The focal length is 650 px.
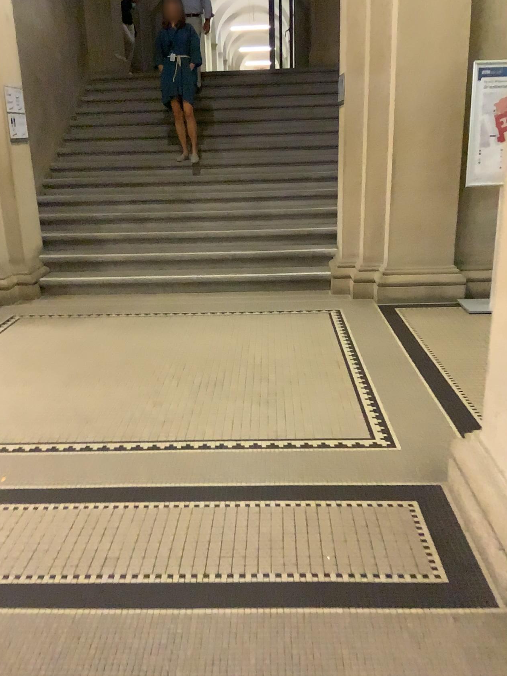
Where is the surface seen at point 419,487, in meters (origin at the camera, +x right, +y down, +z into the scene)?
(0.66, 0.60, 2.58)

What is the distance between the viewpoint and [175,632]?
1.89 metres

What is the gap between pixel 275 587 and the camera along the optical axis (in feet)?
6.71

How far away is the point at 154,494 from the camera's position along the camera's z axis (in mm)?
2613

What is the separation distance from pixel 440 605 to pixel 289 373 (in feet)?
6.70

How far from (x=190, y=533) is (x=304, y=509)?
451 mm

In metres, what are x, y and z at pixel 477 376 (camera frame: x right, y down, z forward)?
(1.28, 0.22, 3.70)

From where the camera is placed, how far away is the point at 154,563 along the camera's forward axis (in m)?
2.18

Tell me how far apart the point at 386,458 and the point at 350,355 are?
4.50 ft

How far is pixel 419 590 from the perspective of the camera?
6.62 feet

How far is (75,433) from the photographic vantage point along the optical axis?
3.18m

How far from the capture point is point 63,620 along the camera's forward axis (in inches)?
76.3

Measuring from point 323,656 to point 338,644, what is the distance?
6 cm

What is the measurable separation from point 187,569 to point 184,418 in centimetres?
123

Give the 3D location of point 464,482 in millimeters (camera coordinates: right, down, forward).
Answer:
(787, 536, 2409)

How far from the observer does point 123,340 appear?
4595 millimetres

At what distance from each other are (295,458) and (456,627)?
1111 mm

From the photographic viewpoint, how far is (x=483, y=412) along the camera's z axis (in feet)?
7.87
